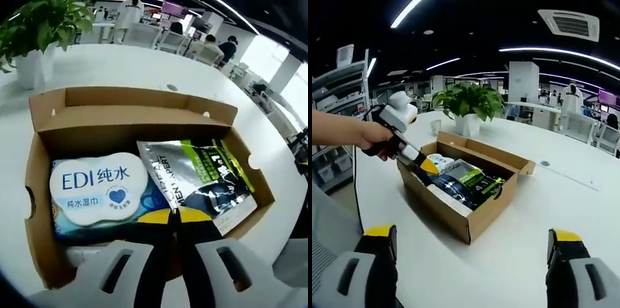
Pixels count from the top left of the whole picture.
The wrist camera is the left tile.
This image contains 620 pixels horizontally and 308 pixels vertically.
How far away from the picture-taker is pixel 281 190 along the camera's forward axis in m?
0.282

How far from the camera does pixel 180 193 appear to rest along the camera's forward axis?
5.33 inches

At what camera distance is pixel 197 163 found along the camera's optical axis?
16.6cm

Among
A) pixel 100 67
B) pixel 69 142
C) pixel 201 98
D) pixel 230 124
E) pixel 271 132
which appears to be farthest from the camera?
pixel 271 132

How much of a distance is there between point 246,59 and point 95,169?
6145 mm

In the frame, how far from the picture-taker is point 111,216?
0.370ft

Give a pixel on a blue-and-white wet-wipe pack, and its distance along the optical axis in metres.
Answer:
[98, 187], 0.125 metres

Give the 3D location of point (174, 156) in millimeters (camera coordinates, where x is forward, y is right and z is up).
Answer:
(163, 25, -3)

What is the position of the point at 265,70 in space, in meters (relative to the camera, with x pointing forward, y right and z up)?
(2.917, 3.926, 3.036)

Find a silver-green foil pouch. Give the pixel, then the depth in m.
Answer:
(201,183), 0.148 m

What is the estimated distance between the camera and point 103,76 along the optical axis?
0.359m

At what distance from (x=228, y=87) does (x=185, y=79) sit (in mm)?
363

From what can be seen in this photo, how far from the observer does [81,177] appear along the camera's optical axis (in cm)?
12.6

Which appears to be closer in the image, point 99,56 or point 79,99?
point 79,99

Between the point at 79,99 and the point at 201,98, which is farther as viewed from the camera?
the point at 201,98

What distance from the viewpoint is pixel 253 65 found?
10.787 feet

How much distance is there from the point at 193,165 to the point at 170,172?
0.035 meters

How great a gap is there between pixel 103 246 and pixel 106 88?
0.875 feet

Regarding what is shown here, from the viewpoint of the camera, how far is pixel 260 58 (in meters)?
2.908
